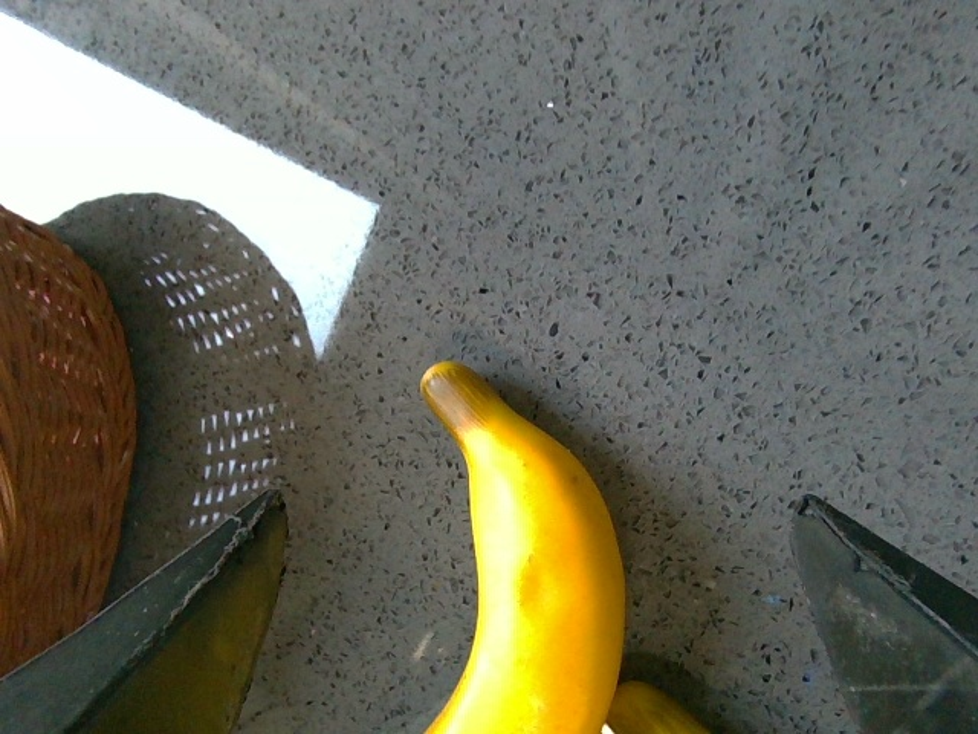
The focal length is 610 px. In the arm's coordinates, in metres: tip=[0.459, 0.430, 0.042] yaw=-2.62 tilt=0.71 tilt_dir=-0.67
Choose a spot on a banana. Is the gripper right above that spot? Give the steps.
Banana: at (544, 658)
Spot straight below the gripper: (587, 491)
Offset right in the picture ≈ -0.009 m
Offset up in the picture ≈ -0.040 m
Picture right, in the arm's axes = (cos(yaw), sin(yaw)) = (cos(-2.62), sin(-2.62)) = (-0.867, -0.498)
Picture up, in the arm's axes = (-sin(yaw), cos(yaw)) = (0.498, -0.867)
Move = offset right × picture right + offset up × picture up = -0.009 × (-0.867, -0.498) + (-0.040) × (0.498, -0.867) = (-0.012, 0.039) m
Target = tip + move = (0.459, 0.430) + (-0.012, 0.039) = (0.447, 0.469) m
Distance to move = √((-0.012)² + 0.039²) = 0.041 m
Lined up (within 0.02 m)? 0.041 ≥ 0.02, so no
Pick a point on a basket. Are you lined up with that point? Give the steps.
Basket: at (66, 375)
Spot straight below the gripper: (587, 491)
Offset right in the picture ≈ -0.165 m
Offset up in the picture ≈ 0.032 m
Picture right, in the arm's axes = (cos(yaw), sin(yaw)) = (cos(-2.62), sin(-2.62)) = (-0.867, -0.498)
Picture up, in the arm's axes = (-sin(yaw), cos(yaw)) = (0.498, -0.867)
Move = offset right × picture right + offset up × picture up = -0.165 × (-0.867, -0.498) + 0.032 × (0.498, -0.867) = (0.159, 0.054) m
Target = tip + move = (0.459, 0.430) + (0.159, 0.054) = (0.618, 0.484) m
Distance to move = √(0.159² + 0.054²) = 0.168 m
Lined up (within 0.02 m)? 0.168 ≥ 0.02, so no
